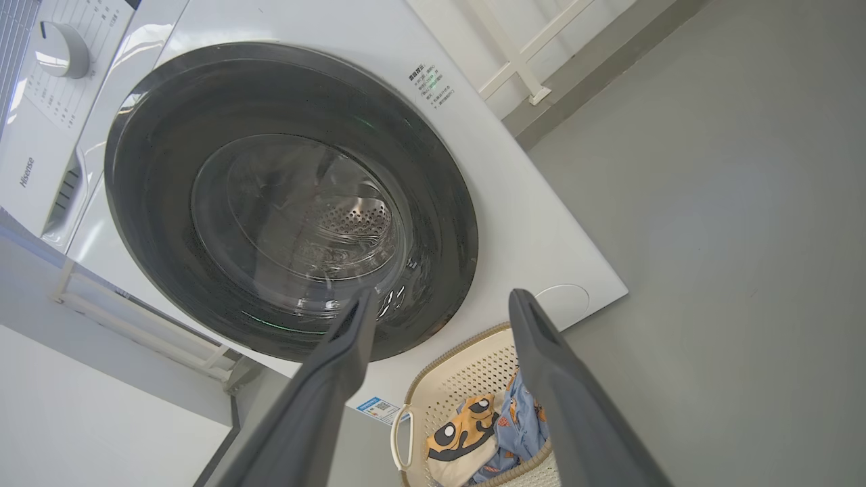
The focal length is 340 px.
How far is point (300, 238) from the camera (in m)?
0.516
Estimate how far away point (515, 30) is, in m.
1.110
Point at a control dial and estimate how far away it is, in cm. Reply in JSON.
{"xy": [60, 49], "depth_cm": 32.3}
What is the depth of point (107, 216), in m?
0.431
